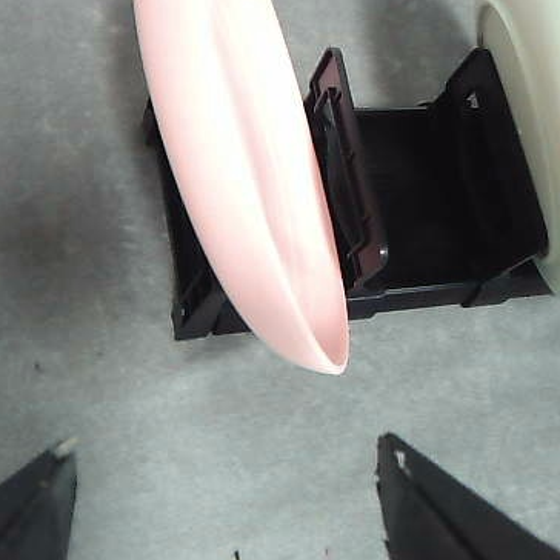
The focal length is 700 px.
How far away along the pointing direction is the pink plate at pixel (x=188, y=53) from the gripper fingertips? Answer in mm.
Roughly 78 millimetres ahead of the tips.
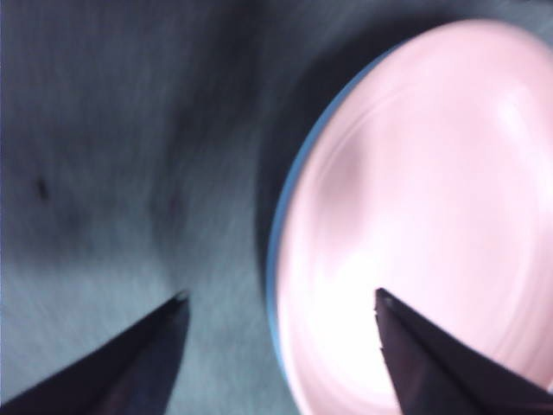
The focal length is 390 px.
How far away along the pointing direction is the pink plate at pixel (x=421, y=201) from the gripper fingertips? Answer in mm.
Roughly 79 millimetres ahead of the tips.
